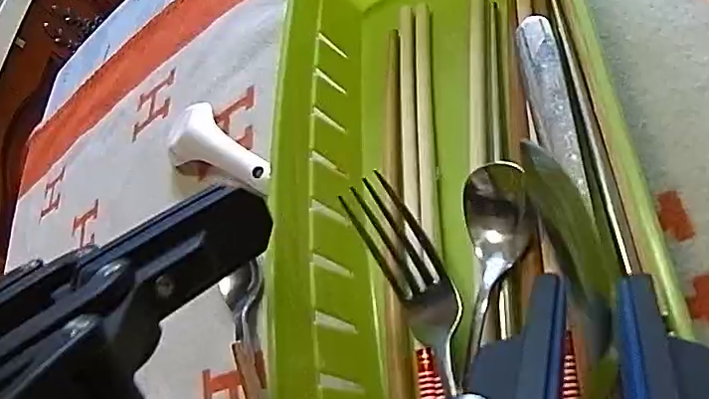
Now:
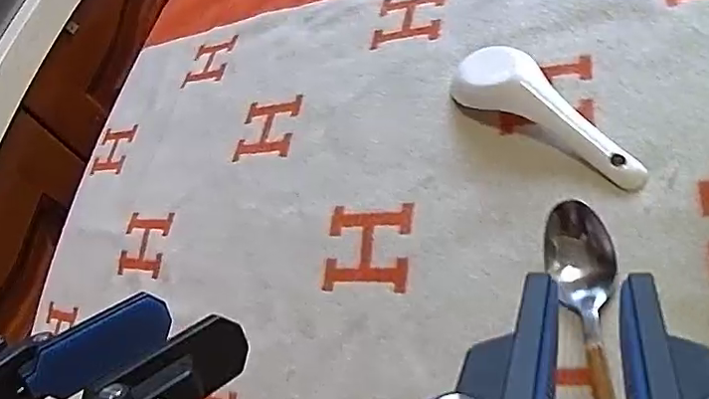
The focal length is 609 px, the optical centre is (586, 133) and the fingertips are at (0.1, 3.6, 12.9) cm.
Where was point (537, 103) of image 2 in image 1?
[204, 146]
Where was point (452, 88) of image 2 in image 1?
[169, 154]
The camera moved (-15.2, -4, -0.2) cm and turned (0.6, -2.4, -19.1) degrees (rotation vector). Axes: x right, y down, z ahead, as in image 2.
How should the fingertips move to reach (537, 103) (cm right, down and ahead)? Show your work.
Same point in image 1: (204, 146)
Lens distortion: too large to triangulate
Estimated depth ≈ 27.4 cm
Right of the camera = (x − centre x) × depth / focal length = (537 − 586) × 27.4 / 609 = -2.2 cm
Down from the camera = (y − centre y) × depth / focal length = (103 − 133) × 27.4 / 609 = -1.3 cm
From the fingertips = (right, down, depth) − fingertips = (-2.2, -1.3, 27.4) − (0.1, 3.6, 12.9) = (-2.3, -4.9, 14.5) cm
If I closed now, would that point be between the fingertips? no
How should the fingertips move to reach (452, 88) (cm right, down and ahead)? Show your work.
Same point in image 1: (169, 154)
Lens distortion: too large to triangulate
Estimated depth ≈ 30.0 cm
Right of the camera = (x − centre x) × depth / focal length = (452 − 586) × 30.0 / 609 = -6.6 cm
Down from the camera = (y − centre y) × depth / focal length = (88 − 133) × 30.0 / 609 = -2.2 cm
From the fingertips = (right, down, depth) − fingertips = (-6.6, -2.2, 30.0) − (0.1, 3.6, 12.9) = (-6.7, -5.8, 17.1) cm
If I closed now, would that point be between the fingertips? no
